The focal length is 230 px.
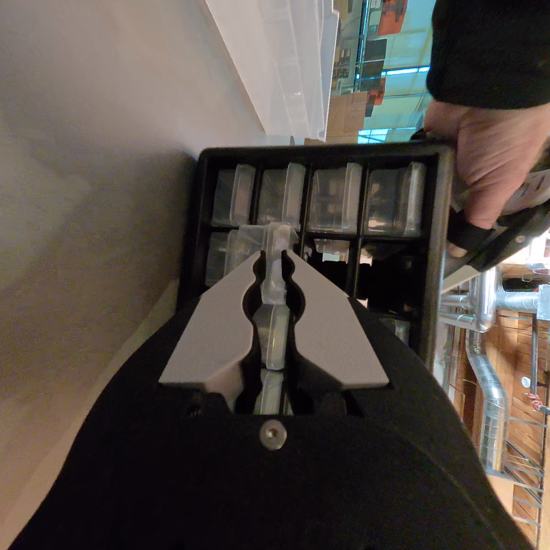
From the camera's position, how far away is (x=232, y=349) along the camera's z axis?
72 millimetres

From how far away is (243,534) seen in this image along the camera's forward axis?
0.123ft

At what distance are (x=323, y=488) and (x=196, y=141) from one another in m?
0.257

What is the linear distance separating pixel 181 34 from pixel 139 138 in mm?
104

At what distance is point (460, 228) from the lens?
0.203 m

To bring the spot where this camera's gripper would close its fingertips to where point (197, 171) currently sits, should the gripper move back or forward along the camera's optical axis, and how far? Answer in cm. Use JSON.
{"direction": "forward", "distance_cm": 6.1}

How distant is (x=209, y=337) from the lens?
7.7 centimetres

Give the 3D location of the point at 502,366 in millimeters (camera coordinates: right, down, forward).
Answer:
(3315, 1335, 3365)

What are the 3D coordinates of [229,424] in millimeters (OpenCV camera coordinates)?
(-10, 33, 51)

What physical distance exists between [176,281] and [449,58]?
0.845 ft

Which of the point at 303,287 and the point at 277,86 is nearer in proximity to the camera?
the point at 303,287

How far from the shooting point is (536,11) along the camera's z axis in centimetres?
11.5

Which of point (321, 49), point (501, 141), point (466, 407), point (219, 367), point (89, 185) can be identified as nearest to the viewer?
point (219, 367)

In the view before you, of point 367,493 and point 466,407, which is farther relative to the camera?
point 466,407

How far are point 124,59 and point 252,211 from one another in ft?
0.407

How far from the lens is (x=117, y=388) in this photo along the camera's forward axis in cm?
6.2

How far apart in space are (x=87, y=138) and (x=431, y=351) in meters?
0.251

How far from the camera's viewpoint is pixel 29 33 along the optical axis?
10.0 cm

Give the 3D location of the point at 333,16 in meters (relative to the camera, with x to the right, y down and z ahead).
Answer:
(0.095, -0.420, 0.375)

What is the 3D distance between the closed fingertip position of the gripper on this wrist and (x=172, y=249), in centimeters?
10.4

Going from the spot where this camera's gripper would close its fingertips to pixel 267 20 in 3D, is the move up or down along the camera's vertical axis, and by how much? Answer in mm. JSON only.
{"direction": "up", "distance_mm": 221}

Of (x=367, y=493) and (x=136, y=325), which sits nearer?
(x=367, y=493)

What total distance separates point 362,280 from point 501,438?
12.536ft

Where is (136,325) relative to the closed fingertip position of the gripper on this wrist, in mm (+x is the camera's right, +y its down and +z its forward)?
(-105, 53, 20)

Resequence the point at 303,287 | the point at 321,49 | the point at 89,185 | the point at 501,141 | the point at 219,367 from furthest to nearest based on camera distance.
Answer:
1. the point at 321,49
2. the point at 501,141
3. the point at 89,185
4. the point at 303,287
5. the point at 219,367

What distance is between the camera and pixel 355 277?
0.186 meters

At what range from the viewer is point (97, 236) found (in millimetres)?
138
